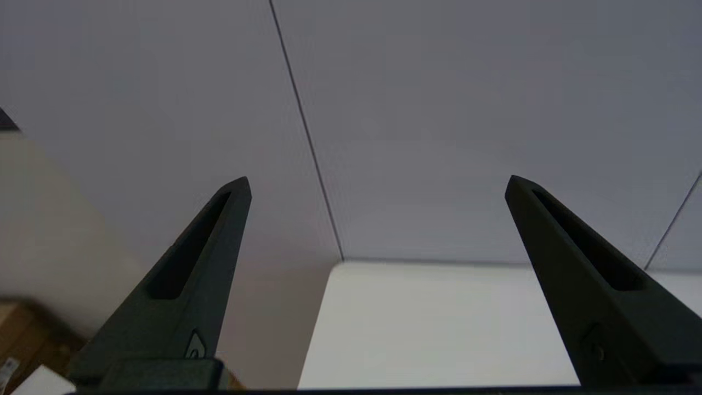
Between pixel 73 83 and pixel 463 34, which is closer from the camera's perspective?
pixel 463 34

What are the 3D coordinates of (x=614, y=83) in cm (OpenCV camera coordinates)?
(23.1, -10.6, 31.3)

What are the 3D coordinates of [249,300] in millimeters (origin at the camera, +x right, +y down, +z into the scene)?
(-214, 197, 710)

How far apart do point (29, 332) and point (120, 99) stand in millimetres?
1149

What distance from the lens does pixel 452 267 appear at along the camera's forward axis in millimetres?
513

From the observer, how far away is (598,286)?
0.253 ft

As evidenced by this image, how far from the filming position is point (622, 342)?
0.070 metres

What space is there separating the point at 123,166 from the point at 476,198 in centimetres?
48.9

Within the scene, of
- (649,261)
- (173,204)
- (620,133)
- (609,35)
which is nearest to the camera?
(609,35)

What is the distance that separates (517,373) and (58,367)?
60.14 inches

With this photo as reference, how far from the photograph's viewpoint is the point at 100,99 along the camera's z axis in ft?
1.413

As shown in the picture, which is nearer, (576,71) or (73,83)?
(576,71)

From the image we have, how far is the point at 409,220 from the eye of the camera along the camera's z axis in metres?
0.475

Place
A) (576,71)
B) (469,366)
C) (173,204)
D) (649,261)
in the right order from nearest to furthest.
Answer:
(576,71) < (469,366) < (649,261) < (173,204)

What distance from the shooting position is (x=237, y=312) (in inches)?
29.93

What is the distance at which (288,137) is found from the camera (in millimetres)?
418

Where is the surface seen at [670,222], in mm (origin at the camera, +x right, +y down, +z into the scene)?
(360, 23, 402)

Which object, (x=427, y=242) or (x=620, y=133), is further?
(x=427, y=242)

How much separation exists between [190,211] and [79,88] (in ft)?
0.692

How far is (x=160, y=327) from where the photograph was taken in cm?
6.7

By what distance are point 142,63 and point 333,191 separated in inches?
10.23

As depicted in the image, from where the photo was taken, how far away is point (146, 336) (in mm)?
65

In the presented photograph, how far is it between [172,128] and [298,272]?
0.987 feet
